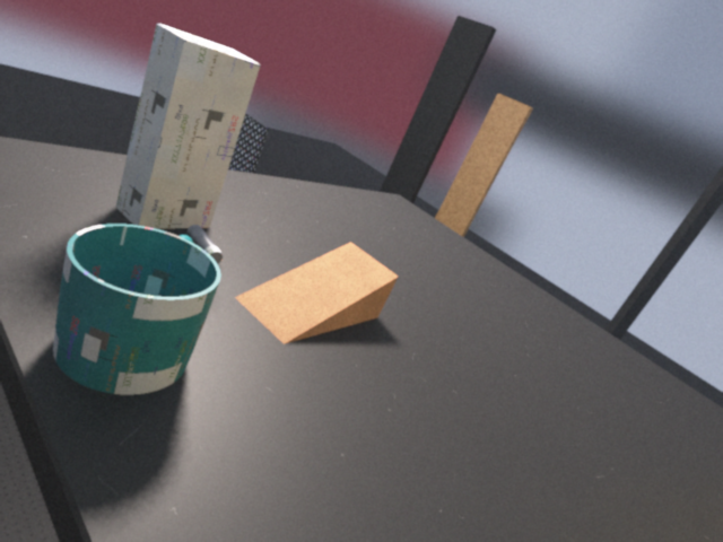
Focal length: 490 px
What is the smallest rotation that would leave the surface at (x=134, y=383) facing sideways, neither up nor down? 4°.
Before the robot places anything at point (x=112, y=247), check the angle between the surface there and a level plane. 89°.
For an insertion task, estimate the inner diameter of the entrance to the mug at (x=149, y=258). 8 cm.
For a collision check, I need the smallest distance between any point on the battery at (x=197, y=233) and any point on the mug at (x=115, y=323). 7 cm.
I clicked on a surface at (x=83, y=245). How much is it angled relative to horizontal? 90°.
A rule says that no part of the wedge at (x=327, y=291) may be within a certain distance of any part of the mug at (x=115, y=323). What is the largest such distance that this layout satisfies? 6 cm.
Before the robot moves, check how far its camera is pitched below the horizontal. 22°.
